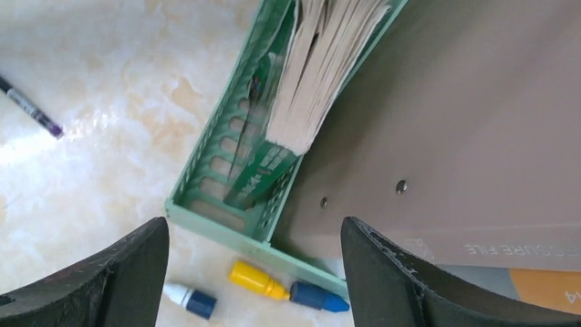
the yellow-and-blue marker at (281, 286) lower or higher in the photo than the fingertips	lower
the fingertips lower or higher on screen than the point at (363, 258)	higher
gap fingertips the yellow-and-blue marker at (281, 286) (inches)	9.4
